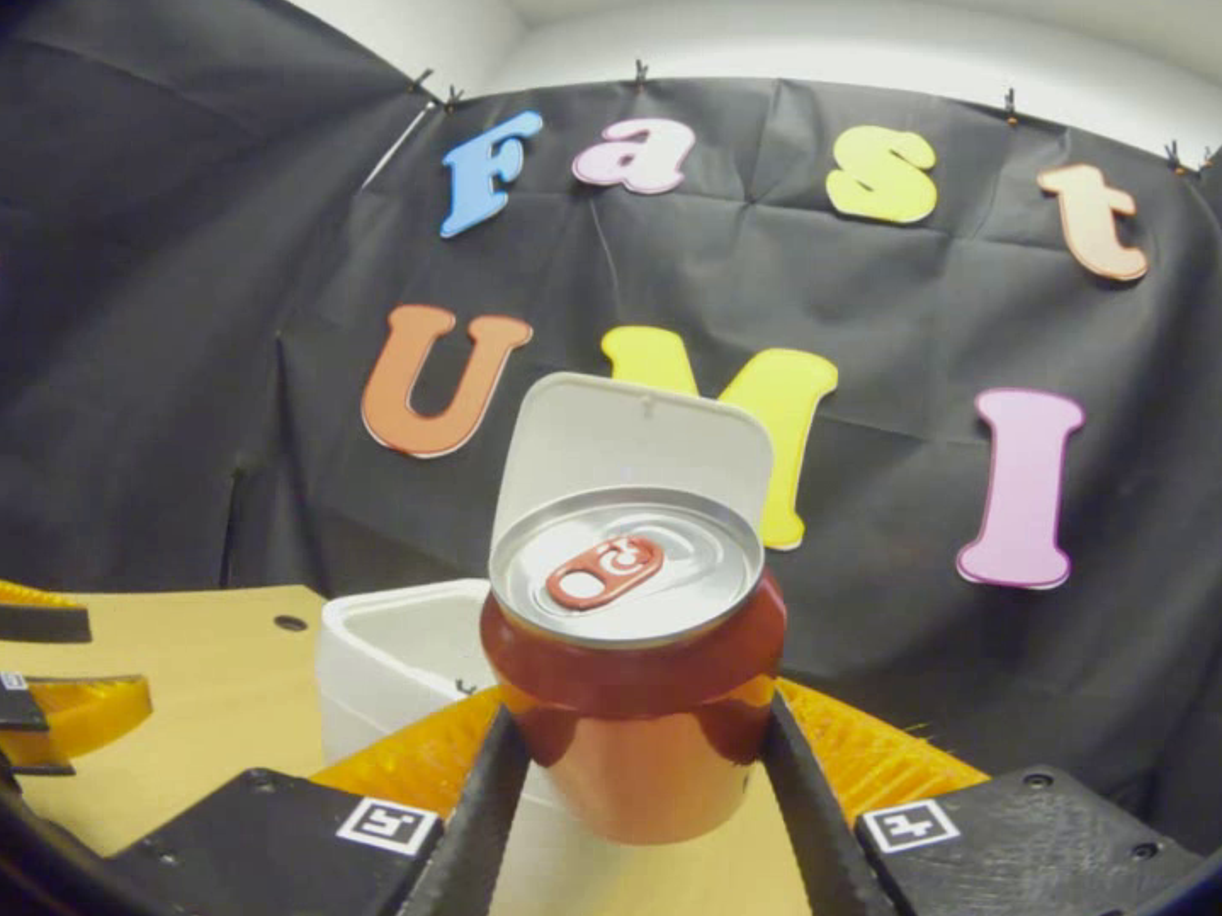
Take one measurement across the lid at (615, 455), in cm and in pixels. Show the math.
True span ≈ 19.7 cm
Edges: (507, 457), (773, 453)
Apparent span = sqrt((773 - 507)^2 + (457 - 453)^2) = 266 px
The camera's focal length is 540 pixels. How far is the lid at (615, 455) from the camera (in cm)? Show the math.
Depth = focal length * true span / apparent span = 540 * 19.7 / 266 = 40.0 cm
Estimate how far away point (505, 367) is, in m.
0.862
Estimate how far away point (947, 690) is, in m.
0.578
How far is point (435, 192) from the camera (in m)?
1.045
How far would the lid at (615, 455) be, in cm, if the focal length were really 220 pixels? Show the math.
Depth = focal length * true span / apparent span = 220 * 19.7 / 266 = 16.3 cm
